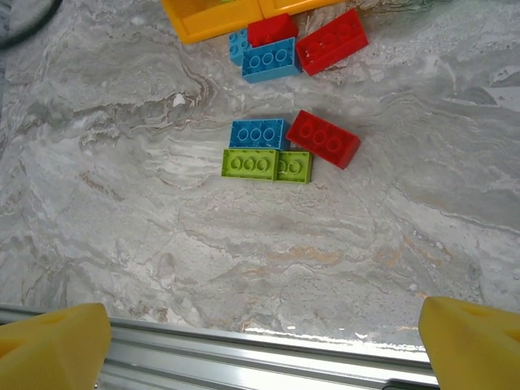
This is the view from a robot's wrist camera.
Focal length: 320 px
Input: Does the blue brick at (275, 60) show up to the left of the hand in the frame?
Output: no
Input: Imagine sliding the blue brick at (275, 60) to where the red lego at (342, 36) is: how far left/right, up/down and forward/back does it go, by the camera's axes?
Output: right 6.3 centimeters / up 0.7 centimeters / back 3.7 centimeters
